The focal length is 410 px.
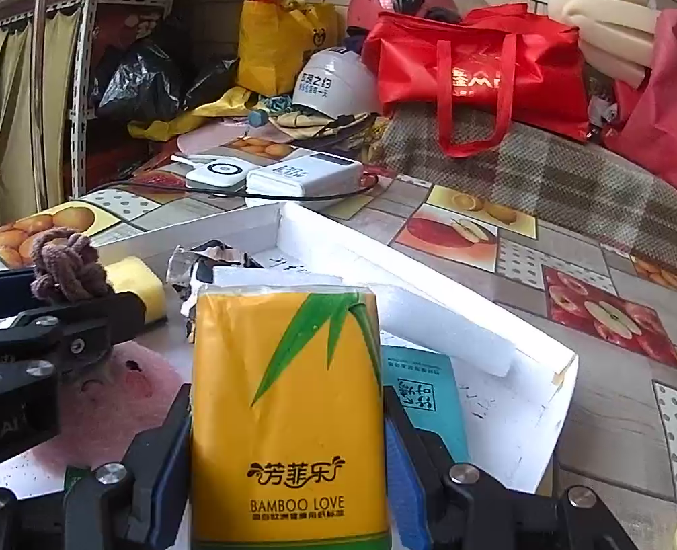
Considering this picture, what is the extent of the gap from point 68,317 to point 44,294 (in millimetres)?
15

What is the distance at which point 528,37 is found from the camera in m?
0.552

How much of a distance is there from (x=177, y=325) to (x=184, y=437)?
150 mm

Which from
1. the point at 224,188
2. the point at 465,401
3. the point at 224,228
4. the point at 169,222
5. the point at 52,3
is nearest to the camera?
the point at 465,401

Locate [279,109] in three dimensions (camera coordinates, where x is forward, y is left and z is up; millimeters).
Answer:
(872, 125, 372)

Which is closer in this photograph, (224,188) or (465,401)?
(465,401)

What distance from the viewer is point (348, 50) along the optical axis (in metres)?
0.789

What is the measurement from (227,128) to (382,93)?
0.362 meters

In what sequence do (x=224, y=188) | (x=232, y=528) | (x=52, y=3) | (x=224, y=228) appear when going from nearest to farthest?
(x=232, y=528) → (x=224, y=228) → (x=224, y=188) → (x=52, y=3)

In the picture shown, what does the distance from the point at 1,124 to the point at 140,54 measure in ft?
2.060

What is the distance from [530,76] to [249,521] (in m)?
0.680

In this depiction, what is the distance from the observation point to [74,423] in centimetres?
11.4

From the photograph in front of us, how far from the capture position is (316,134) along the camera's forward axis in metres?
0.773

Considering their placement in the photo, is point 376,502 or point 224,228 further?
point 224,228

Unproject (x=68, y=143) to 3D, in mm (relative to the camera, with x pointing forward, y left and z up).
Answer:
(869, 685, 351)

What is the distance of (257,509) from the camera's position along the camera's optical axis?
8.5 cm

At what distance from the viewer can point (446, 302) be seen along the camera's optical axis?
24.3 centimetres

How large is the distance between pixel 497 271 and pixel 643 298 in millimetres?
215

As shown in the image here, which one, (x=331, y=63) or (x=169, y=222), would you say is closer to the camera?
(x=169, y=222)

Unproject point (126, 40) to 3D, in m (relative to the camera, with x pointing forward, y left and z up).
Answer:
(0.867, 0.541, 0.636)

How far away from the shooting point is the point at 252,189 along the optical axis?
0.402m

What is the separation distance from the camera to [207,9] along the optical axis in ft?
3.244

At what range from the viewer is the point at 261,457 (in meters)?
0.090
